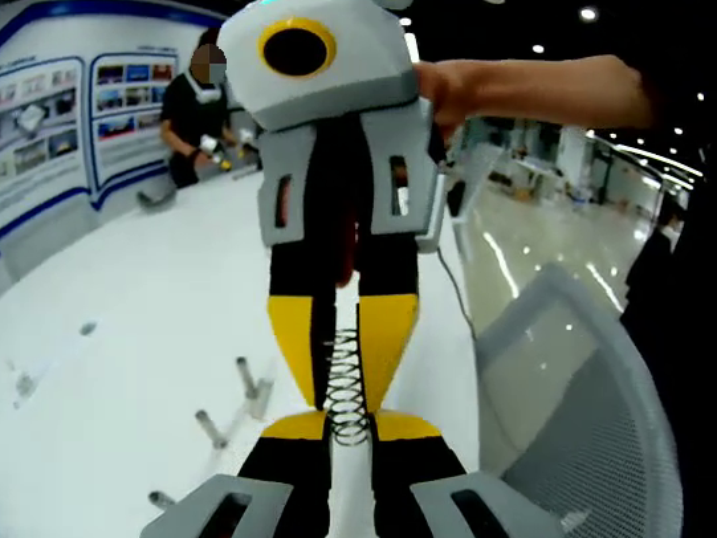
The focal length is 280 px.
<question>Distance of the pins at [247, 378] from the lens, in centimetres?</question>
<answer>It's about 25.3cm away.</answer>
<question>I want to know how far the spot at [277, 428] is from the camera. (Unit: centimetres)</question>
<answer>8.2cm.</answer>
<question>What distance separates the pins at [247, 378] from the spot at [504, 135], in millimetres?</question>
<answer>Around 6686mm, point to point.</answer>
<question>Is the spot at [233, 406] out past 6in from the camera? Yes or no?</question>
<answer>Yes</answer>
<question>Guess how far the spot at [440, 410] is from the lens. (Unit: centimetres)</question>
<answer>That's 27.0cm.</answer>
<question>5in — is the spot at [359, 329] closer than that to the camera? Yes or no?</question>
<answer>Yes</answer>
